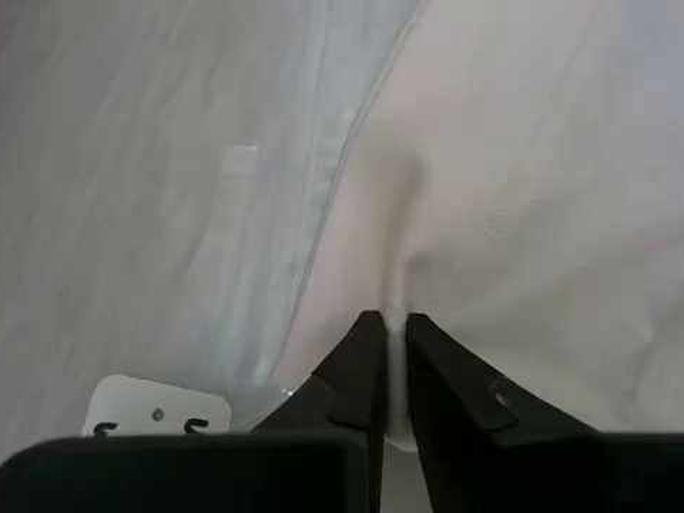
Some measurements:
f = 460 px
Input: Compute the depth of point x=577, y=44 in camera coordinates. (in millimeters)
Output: ~109 millimeters
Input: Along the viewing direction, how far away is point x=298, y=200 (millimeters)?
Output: ~108 millimeters
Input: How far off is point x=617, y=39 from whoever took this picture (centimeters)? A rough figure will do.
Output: ~11 centimeters
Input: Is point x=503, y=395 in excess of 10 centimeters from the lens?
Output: nope
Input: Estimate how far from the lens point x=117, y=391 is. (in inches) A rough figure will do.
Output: ~4 inches
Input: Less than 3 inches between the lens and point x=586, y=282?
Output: nope
